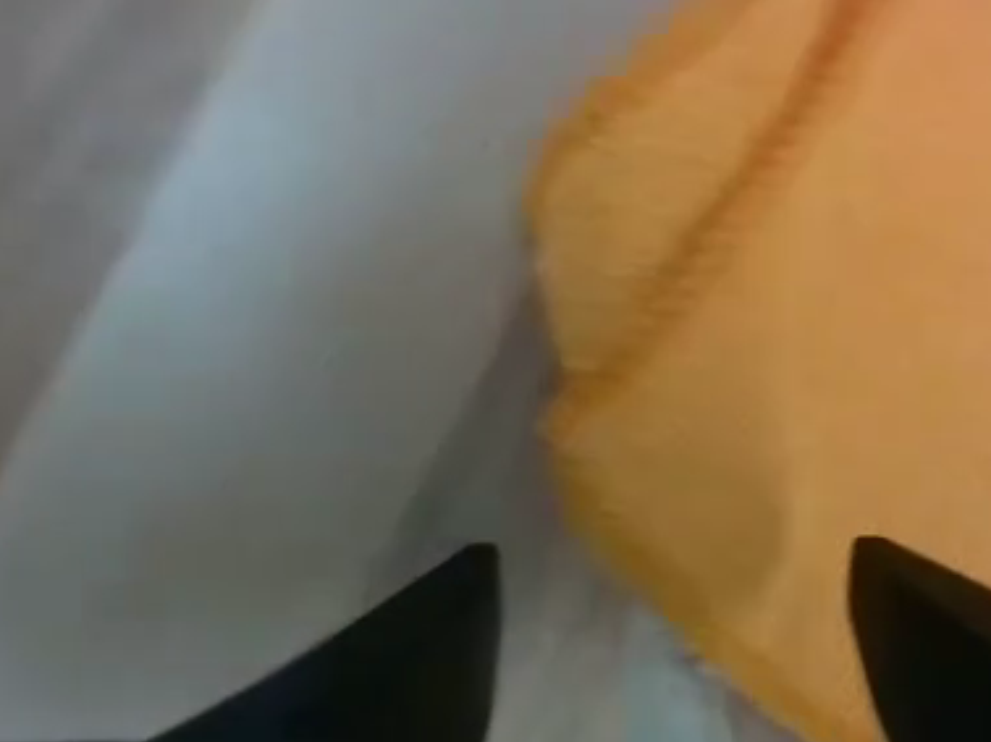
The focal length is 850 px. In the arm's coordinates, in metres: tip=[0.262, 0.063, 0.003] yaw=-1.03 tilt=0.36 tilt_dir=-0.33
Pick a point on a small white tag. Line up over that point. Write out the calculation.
Small white tag: pixel (680, 740)
Where the gripper would land: (649, 562)
Offset right in the picture ≈ 0.007 m
Offset up in the picture ≈ -0.030 m
Picture right, in the arm's axes = (cos(yaw), sin(yaw)) = (cos(-1.03), sin(-1.03)) = (0.515, -0.857)
Picture up, in the arm's axes = (-sin(yaw), cos(yaw)) = (0.857, 0.515)
Move = offset right * picture right + offset up * picture up = 0.007 * (0.515, -0.857) + (-0.030) * (0.857, 0.515) = (-0.022, -0.021) m
New position = tip + move = (0.262, 0.063) + (-0.022, -0.021) = (0.240, 0.042) m
Length of the move = sqrt((-0.022)^2 + (-0.021)^2) = 0.030 m
Lined up already (within 0.02 m)? 0.030 >= 0.02, so no
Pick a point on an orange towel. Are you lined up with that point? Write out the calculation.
Orange towel: pixel (979, 211)
Where the gripper would land: (649, 562)
Offset right in the picture ≈ 0.052 m
Offset up in the picture ≈ 0.049 m
Picture right, in the arm's axes = (cos(yaw), sin(yaw)) = (cos(-1.03), sin(-1.03)) = (0.515, -0.857)
Picture up, in the arm's axes = (-sin(yaw), cos(yaw)) = (0.857, 0.515)
Move = offset right * picture right + offset up * picture up = 0.052 * (0.515, -0.857) + 0.049 * (0.857, 0.515) = (0.069, -0.019) m
New position = tip + move = (0.262, 0.063) + (0.069, -0.019) = (0.331, 0.044) m
Length of the move = sqrt(0.069^2 + (-0.019)^2) = 0.072 m
Lined up (within 0.02 m)? 0.072 >= 0.02, so no
